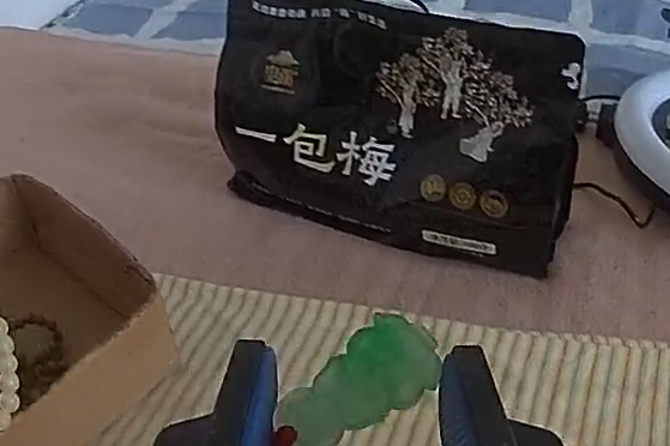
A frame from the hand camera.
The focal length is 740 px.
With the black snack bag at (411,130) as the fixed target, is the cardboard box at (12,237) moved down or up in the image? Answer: up
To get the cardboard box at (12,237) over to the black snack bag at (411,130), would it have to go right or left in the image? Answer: right
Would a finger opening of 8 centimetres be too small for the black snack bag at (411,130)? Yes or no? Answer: yes
